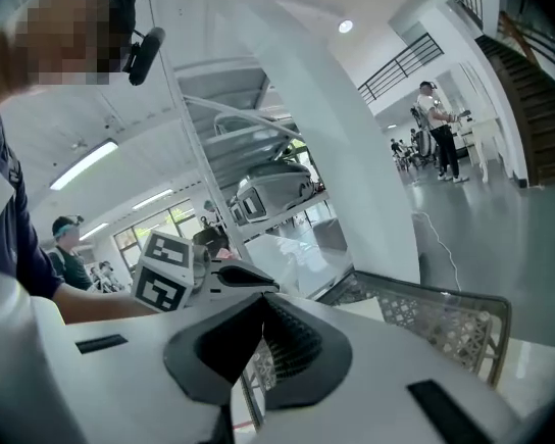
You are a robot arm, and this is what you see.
Can you tell how far the point at x=268, y=74 is from the camera? (in inches) Leave out the unit.
21.7
How far away from the viewer does the point at x=375, y=95 sit? (in inches) Leave out the unit.
152.9
What's the distance from my viewpoint to the point at x=400, y=296? (in inches) Leave out the unit.
16.9
What is the depth value of the point at x=377, y=102? (in inches) Leave out the unit.
154.5
Next, the distance between the point at x=375, y=95 and the point at x=268, y=74. (in inches) Leave out the unit.
238.6
